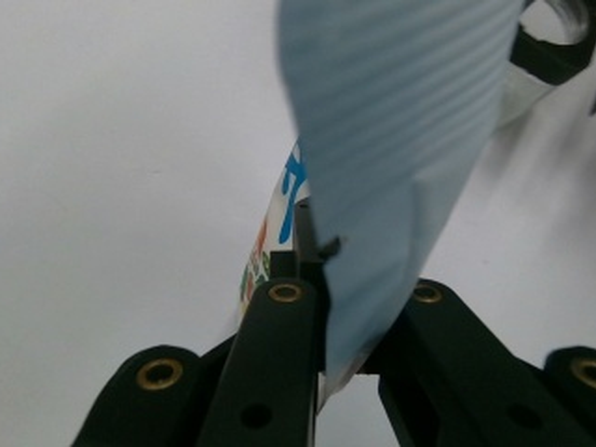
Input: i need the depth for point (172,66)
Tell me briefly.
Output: Somewhere near 25.3 cm.
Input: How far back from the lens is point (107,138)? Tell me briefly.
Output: 22.8 cm.
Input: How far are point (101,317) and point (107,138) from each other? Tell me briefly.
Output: About 10.1 cm.
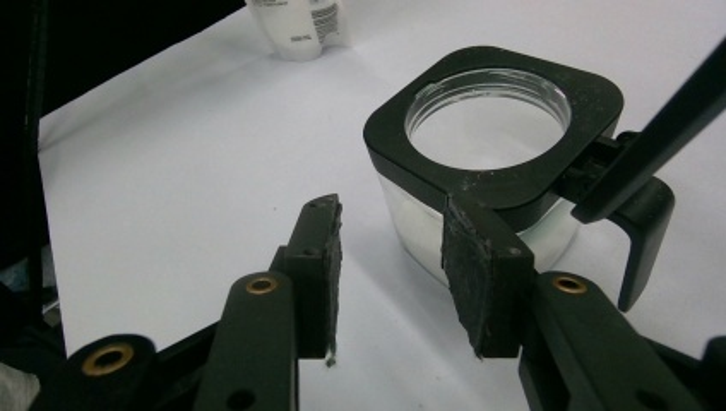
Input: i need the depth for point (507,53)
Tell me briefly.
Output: Somewhere near 15.1 cm.
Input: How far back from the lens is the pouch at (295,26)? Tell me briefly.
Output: 33.1 cm.
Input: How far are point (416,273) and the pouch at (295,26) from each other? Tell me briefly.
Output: About 25.5 cm.
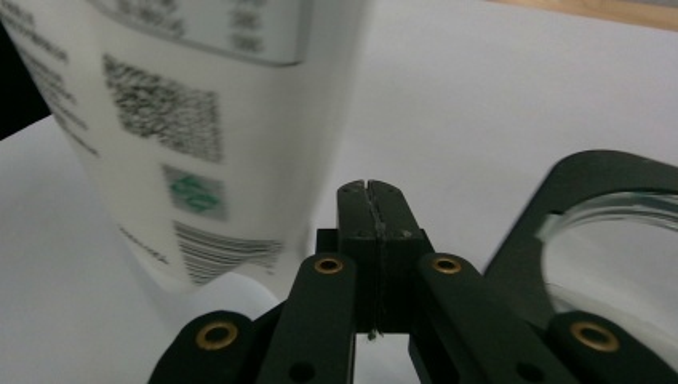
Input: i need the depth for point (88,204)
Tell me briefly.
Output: Somewhere near 25.3 cm.
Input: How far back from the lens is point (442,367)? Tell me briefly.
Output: 6.4 cm.
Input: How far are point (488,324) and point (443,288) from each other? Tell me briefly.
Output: About 1.0 cm.
